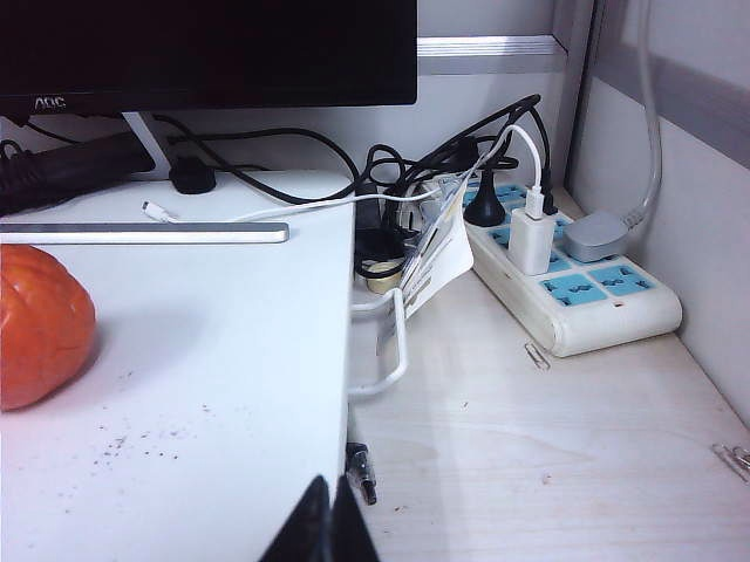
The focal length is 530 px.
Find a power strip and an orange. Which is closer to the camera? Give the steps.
Power strip: at (574, 282), depth ≈ 38.1 cm
Orange: at (41, 322), depth ≈ 23.1 cm
Comparison: 23.1 < 38.1
Closer to the camera: orange
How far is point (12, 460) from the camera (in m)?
0.225
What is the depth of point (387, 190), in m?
0.543
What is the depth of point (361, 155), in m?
0.596
